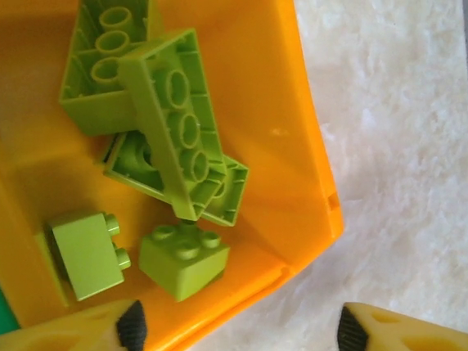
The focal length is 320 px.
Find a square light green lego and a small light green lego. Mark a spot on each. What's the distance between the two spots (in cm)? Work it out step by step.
Square light green lego: pixel (183, 260), depth ≈ 14.5 cm
Small light green lego: pixel (83, 254), depth ≈ 12.6 cm
Gap in the image plane ≈ 3.7 cm
Depth gap = 14.5 − 12.6 = 1.9 cm
Total distance = √(gap in the image plane² + depth gap²) = √(3.7² + 1.9²) = 4.2 cm
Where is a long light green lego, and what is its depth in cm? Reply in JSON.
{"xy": [173, 123], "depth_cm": 10.9}
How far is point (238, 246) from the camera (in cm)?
19.4
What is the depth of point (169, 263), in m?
0.145
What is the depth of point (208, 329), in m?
0.153
